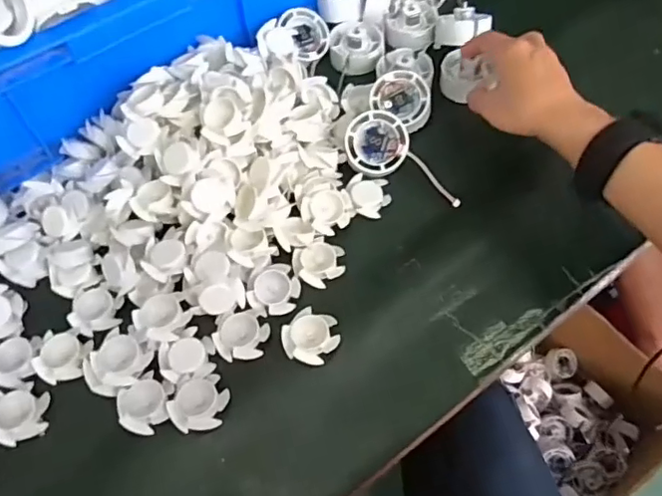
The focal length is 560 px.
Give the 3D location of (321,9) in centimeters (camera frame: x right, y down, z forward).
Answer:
(-1.0, -24.8, 58.4)

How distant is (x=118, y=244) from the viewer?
44.5cm

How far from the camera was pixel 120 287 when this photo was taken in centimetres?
43.5

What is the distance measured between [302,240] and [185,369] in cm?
13.3

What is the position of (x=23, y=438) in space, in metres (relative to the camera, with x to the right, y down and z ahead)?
(-0.213, 0.133, 0.390)

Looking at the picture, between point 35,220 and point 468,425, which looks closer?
point 35,220

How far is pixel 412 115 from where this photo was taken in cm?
50.6

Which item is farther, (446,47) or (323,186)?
(446,47)

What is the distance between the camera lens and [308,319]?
1.364 feet

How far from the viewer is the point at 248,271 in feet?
1.440

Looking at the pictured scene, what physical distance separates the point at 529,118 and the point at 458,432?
1.029ft

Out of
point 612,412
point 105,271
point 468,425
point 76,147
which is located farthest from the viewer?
point 612,412

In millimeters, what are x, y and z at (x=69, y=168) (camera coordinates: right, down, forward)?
(-228, -69, 488)

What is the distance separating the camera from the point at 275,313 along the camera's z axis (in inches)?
16.89

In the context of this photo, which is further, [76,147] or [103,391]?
[76,147]

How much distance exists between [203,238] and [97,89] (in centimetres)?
17.2

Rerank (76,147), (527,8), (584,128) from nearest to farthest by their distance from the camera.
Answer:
(584,128) → (76,147) → (527,8)

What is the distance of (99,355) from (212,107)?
0.206 metres

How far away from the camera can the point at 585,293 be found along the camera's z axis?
42.9cm

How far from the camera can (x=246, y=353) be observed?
1.354ft

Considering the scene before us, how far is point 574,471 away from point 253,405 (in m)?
0.665

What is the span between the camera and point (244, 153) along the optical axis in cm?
45.0

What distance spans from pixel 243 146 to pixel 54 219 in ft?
0.551
